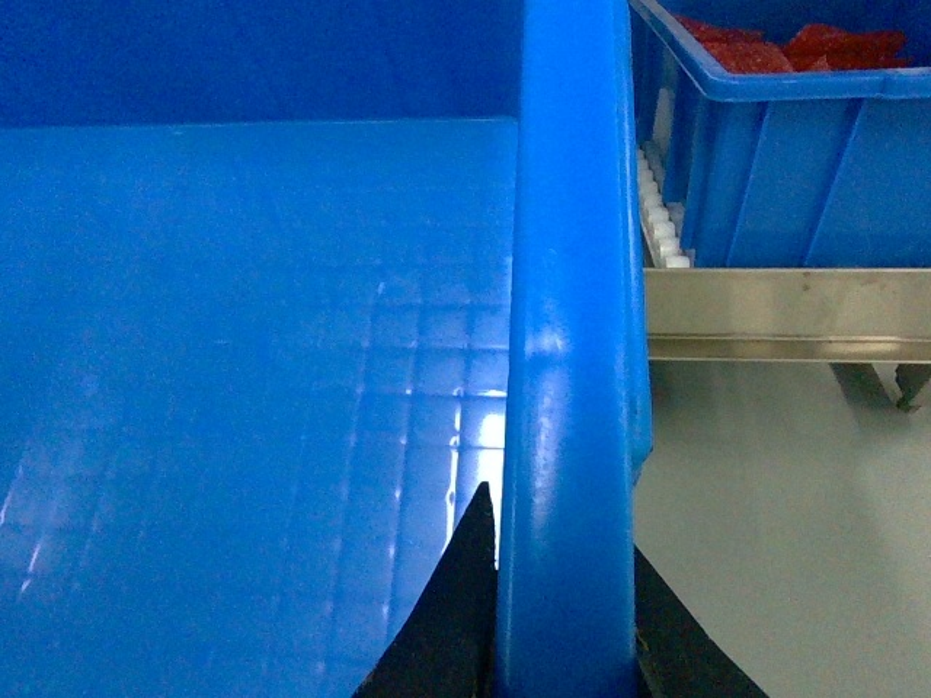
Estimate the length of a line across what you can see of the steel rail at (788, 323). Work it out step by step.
Physical span ≈ 8.7 cm
Opposite edges: (788, 269), (788, 360)
Span in pixels = 360 - 269 = 91 px
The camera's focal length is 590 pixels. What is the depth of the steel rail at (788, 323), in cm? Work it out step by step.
Depth = focal length × physical span / span in pixels = 590 × 8.7 / 91 = 56.4 cm
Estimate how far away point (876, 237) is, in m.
0.485
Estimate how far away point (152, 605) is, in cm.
22.5
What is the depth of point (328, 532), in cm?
22.9
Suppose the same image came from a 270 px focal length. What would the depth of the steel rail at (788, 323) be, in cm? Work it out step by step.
Depth = focal length × physical span / span in pixels = 270 × 8.7 / 91 = 25.8 cm
